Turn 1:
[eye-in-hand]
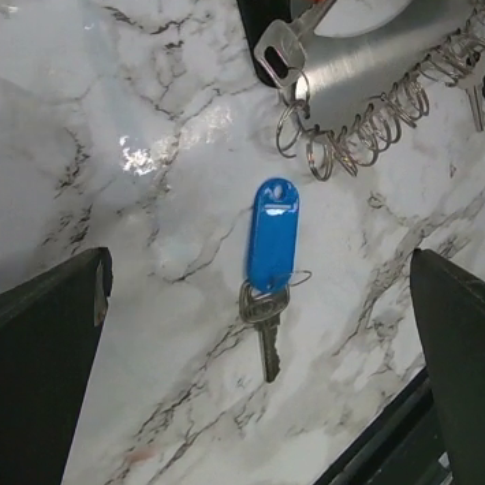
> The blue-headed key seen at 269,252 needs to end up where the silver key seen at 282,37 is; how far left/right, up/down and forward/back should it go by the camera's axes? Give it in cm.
right: 0.5, up: 8.6, back: 1.3
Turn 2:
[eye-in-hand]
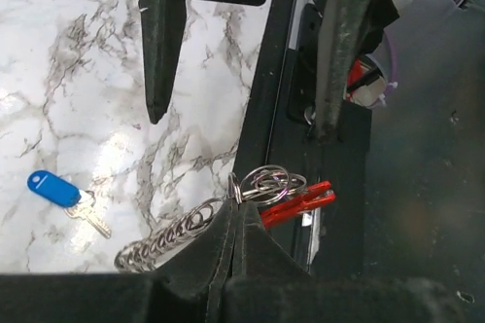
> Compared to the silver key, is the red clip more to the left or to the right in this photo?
right
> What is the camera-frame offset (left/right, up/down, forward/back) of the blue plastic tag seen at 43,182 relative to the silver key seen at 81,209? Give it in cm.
left: 3.4, up: 2.5, back: 0.4
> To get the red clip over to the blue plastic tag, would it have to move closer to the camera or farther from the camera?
farther
